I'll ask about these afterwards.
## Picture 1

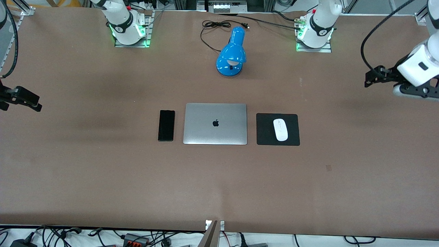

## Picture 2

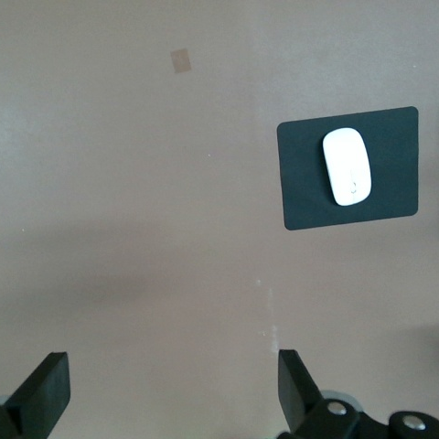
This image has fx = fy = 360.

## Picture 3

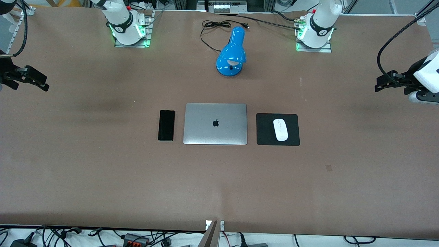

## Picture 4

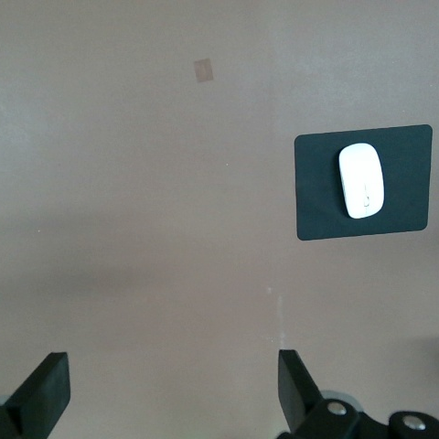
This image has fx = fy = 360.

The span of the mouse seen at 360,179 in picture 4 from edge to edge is 6.2cm.
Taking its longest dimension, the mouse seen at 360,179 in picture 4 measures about 10.8cm.
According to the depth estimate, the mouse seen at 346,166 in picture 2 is 50.7cm from the camera.
